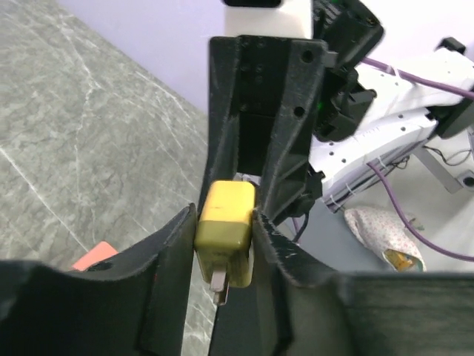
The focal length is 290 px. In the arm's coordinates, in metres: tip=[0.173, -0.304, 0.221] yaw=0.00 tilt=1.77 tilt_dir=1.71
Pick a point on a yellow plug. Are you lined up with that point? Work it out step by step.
Yellow plug: pixel (224, 226)
Where the gripper would land if lowered vertically: (224, 214)
Offset right in the picture ≈ -0.001 m
Offset up in the picture ≈ -0.012 m
Picture right, in the arm's axes = (cos(yaw), sin(yaw)) = (cos(0.00), sin(0.00)) = (1.000, 0.000)
Picture up, in the arm's axes = (-sin(yaw), cos(yaw)) = (0.000, 1.000)
Move = offset right × picture right + offset up × picture up = -0.001 × (1.000, 0.000) + (-0.012) × (0.000, 1.000) = (-0.001, -0.012) m
Goal = tip + move = (0.173, -0.304) + (-0.001, -0.012) = (0.172, -0.316) m
Distance to move = √((-0.001)² + (-0.012)²) = 0.012 m
Lined up (within 0.02 m)? 0.012 < 0.02, so yes
